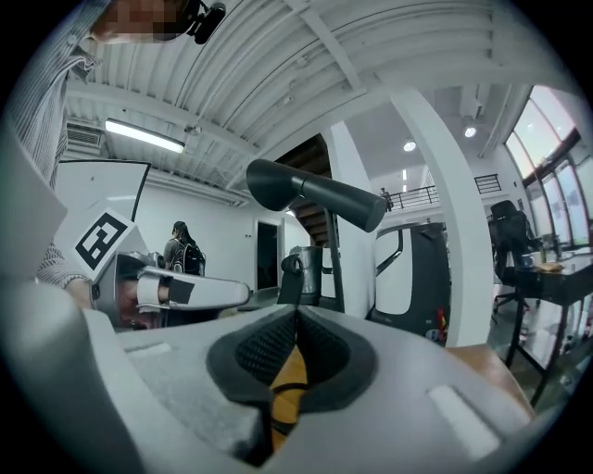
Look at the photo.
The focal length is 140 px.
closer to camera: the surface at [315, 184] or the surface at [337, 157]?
surface at [315, 184]

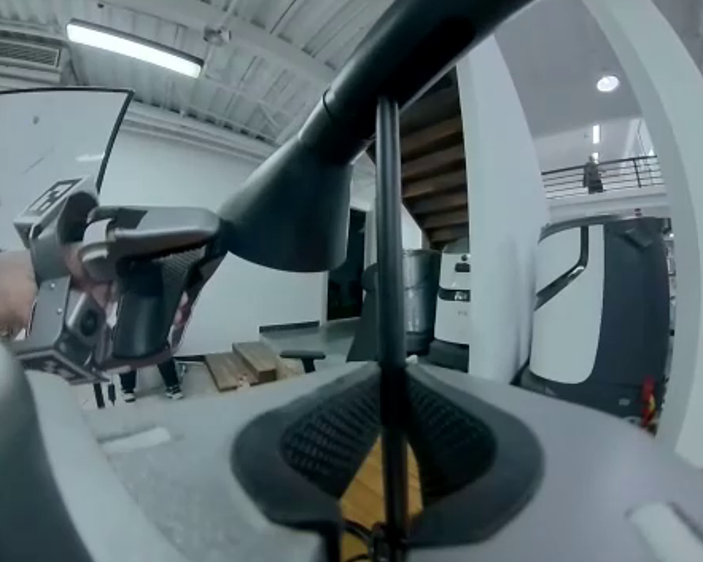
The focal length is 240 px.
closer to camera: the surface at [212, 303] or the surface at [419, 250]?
surface at [419, 250]

